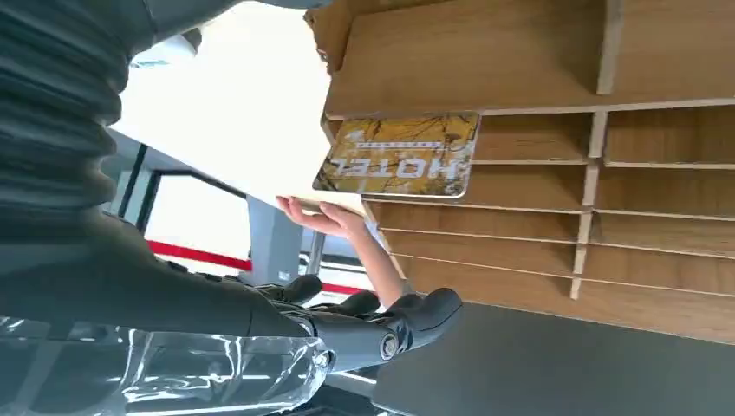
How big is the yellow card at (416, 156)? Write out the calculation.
Real size ~ 5.3 cm
Edge pixels: (328, 156), (471, 156)
Size in pixels = 471 - 328 = 143 px
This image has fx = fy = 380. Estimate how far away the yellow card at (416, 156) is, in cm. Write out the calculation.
Distance = focal length * real size / size in pixels = 380 * 5.3 / 143 = 14.1 cm
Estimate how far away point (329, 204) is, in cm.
64.1
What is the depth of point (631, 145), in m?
0.128
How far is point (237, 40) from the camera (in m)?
0.243
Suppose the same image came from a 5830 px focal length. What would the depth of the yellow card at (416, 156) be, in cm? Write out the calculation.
Distance = focal length * real size / size in pixels = 5830 * 5.3 / 143 = 216.1 cm
